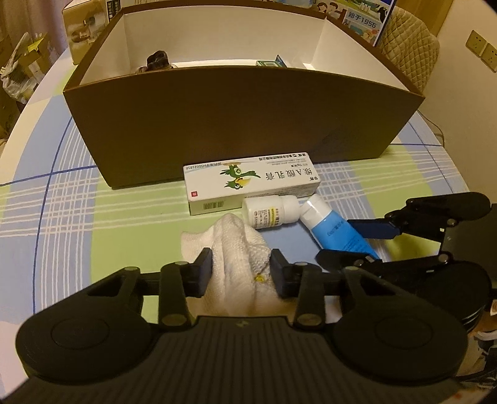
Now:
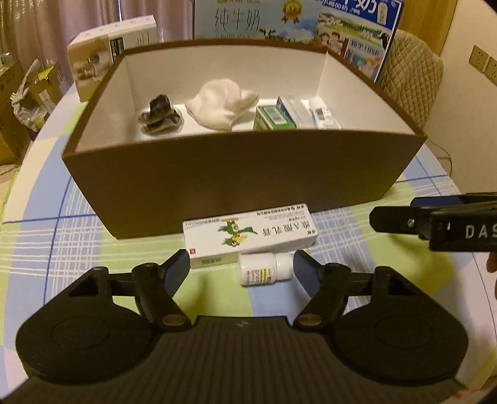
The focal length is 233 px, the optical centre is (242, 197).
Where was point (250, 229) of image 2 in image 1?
[253, 173]
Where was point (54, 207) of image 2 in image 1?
[46, 164]
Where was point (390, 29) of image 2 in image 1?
[388, 4]
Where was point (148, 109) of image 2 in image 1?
[145, 65]
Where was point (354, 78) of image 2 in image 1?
[353, 42]
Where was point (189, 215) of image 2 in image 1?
[190, 159]
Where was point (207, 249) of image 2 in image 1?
[209, 192]
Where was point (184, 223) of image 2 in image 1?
[185, 167]
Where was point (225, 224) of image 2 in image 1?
[227, 167]
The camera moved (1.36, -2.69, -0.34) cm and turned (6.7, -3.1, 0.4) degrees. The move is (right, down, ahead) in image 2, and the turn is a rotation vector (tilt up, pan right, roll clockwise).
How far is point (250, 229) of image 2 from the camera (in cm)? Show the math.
In image 1: (253, 173)
Lens distortion: small
With the camera's turn undone = (253, 173) rotated by (-6.7, 3.1, -0.4) degrees = (266, 200)
Shift in y = 200 - 229 = -29 px
Pixels from centre = 200 - 197 = 3 px
Depth = (focal length * move down - pixels from centre * move ahead) / shift = (233 * (-2.69) - 3 * (-0.34)) / (-29) = (-626.77 - (-1.02)) / (-29) = -625.75 / (-29) = 21.6 cm
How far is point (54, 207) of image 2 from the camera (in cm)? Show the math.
In image 1: (46, 164)
Lens distortion: too large to triangulate
Depth ≈ 22.8 cm
